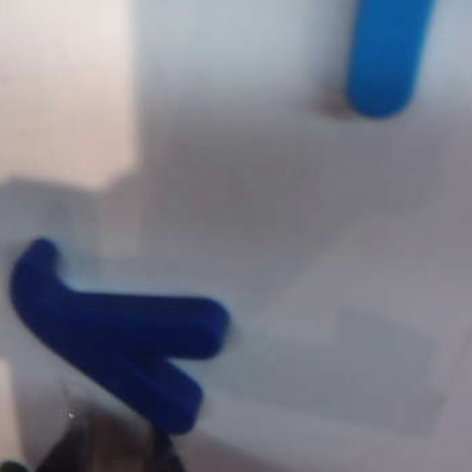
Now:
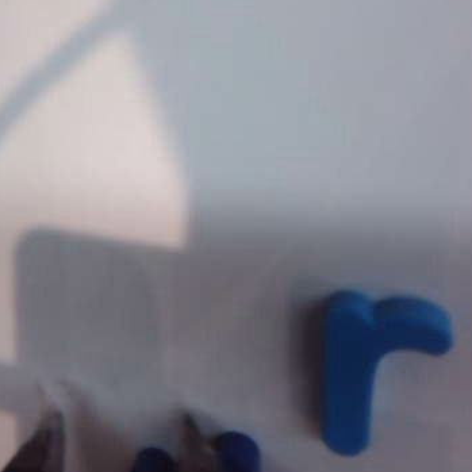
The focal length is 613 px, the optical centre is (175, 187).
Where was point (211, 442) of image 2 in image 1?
on the gripper
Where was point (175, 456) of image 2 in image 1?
on the gripper
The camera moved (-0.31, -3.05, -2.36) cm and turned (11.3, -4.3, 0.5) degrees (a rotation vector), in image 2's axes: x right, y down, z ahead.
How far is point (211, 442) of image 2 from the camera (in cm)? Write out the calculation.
Same point in image 1: it moves with the camera, so can't triangulate
Estimated depth ≈ 10.1 cm
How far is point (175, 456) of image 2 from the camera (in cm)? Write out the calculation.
Same point in image 1: it moves with the camera, so can't triangulate
Estimated depth ≈ 10.4 cm
